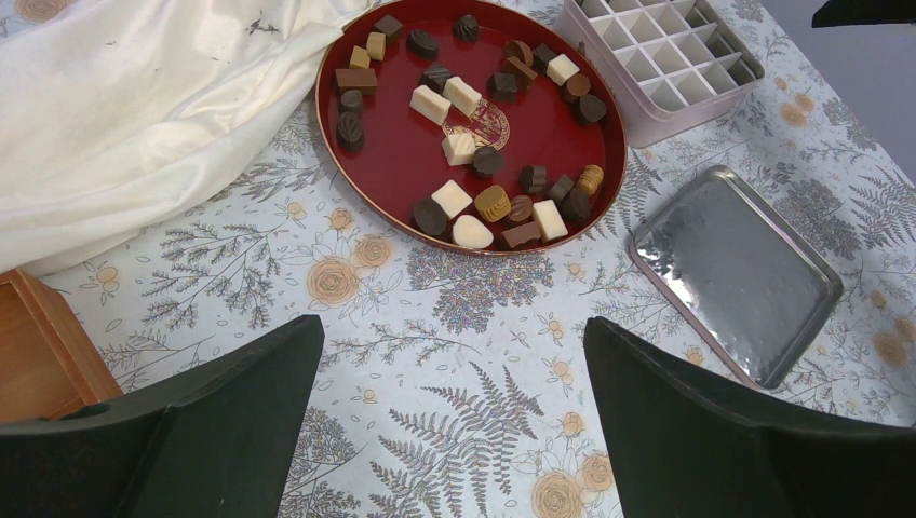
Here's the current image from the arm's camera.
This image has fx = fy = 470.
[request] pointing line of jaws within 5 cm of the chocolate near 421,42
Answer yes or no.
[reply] no
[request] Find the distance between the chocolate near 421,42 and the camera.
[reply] around 47 cm
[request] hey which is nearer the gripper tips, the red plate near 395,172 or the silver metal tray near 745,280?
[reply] the red plate
